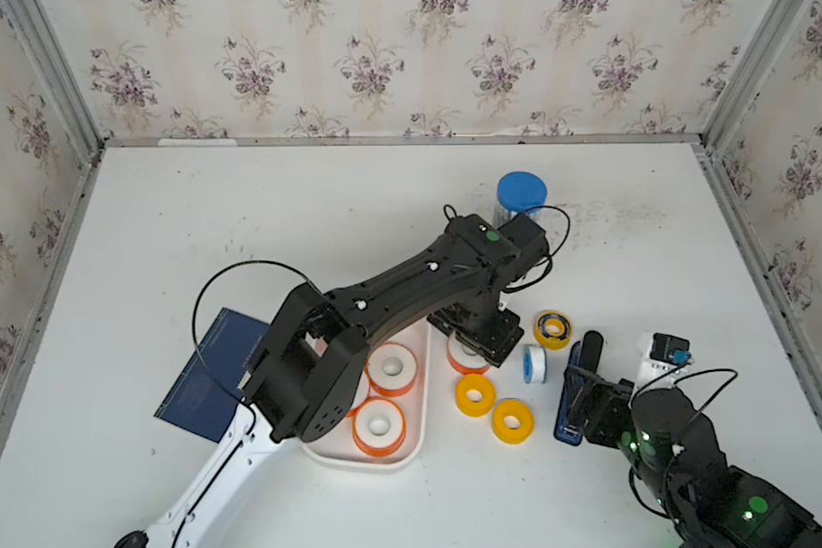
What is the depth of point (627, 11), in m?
1.09
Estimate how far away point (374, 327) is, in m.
0.60
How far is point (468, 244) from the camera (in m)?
0.70
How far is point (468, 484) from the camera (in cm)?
83.9
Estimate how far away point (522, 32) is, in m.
1.12
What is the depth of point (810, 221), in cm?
104.4
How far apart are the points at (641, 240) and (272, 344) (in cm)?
73.3
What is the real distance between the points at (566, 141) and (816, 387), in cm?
56.8
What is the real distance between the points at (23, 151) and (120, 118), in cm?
20.9
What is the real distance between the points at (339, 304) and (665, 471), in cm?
35.3
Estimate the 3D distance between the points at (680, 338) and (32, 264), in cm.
97.6
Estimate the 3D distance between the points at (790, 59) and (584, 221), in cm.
41.9
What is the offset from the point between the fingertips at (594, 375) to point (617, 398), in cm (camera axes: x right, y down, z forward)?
-1.0, -0.5, -11.0
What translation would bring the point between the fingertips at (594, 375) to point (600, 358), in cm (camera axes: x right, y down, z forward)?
4.6, 0.4, 11.3
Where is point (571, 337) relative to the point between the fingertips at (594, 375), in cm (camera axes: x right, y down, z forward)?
0.9, -2.1, 13.3
